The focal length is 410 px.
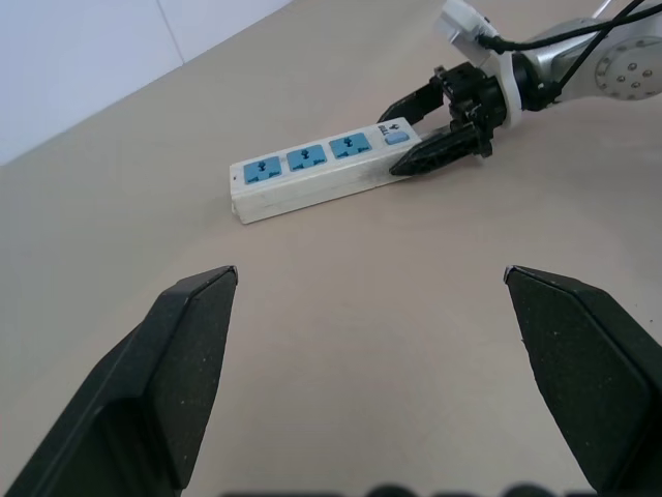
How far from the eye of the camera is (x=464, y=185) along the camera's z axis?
0.360 metres

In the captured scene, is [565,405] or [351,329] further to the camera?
[351,329]

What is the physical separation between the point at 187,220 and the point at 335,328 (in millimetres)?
210

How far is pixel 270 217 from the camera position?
15.12 inches

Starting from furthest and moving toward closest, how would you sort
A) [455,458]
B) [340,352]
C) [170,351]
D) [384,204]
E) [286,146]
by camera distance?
[286,146]
[384,204]
[340,352]
[455,458]
[170,351]

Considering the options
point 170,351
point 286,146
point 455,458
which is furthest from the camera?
point 286,146

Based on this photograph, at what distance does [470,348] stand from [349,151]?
7.93 inches

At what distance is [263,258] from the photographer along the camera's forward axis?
13.77 inches

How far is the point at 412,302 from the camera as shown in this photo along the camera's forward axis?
0.289m

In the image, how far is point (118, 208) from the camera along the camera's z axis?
44.7 centimetres

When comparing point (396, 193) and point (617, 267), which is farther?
point (396, 193)

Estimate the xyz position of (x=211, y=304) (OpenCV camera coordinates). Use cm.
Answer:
(-2.4, 1.1, 8.4)

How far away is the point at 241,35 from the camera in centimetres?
78.9

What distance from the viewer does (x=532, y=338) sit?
92mm

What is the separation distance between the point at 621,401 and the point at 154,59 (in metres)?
0.790

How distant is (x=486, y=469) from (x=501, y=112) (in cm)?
26.4

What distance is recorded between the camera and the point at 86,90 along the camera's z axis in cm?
61.9

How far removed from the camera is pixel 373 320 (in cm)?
28.4

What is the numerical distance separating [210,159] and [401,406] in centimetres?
35.9

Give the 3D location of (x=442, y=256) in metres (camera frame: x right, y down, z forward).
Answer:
(0.085, 0.005, 0.312)

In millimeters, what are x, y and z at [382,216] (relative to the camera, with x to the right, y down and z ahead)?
(45, -29, 355)

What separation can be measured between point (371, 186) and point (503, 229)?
0.397ft

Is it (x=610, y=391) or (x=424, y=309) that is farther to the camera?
(x=424, y=309)
